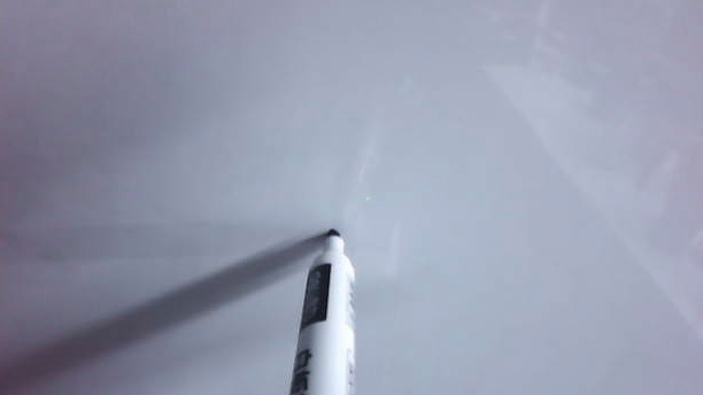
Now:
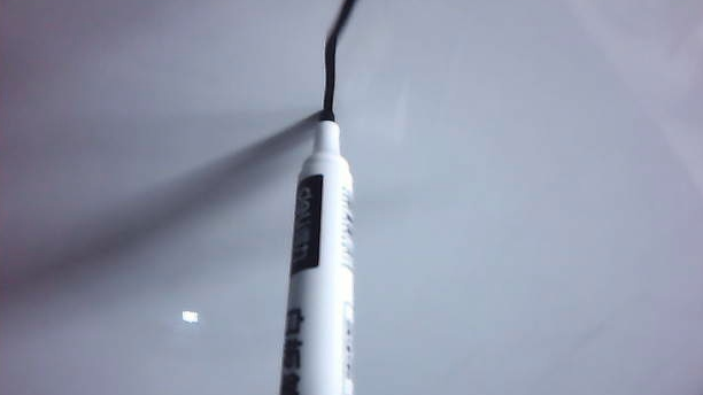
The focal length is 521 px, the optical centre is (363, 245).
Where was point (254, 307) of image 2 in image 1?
out of view
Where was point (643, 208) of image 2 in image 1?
[559, 380]
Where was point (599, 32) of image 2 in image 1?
[495, 269]
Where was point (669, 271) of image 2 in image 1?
out of view
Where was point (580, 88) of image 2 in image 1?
[491, 302]
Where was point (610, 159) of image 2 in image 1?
[524, 346]
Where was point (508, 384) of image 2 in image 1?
out of view
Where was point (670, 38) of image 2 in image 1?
[545, 271]
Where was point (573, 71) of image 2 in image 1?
[483, 292]
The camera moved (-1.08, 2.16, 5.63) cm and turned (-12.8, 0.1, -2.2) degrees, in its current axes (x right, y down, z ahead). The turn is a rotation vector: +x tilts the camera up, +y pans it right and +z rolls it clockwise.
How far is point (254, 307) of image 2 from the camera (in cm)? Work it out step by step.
Same point in image 1: out of view, so can't triangulate
Depth ≈ 22.4 cm
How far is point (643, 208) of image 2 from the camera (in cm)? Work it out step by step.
Same point in image 1: (559, 380)
Lens distortion: small
With the camera's turn undone = (559, 380) rotated by (12.8, -0.1, 2.2) degrees = (549, 268)
Shift in x = 549 - 643 = -94 px
Pixels from centre = 549 - 363 = 186 px
Depth = (focal length * move right - pixels from centre * move ahead) / shift = (521 * (-1.08) - 186 * 5.63) / (-94) = (-562.68 - 1047.18) / (-94) = -1609.86 / (-94) = 17.1 cm
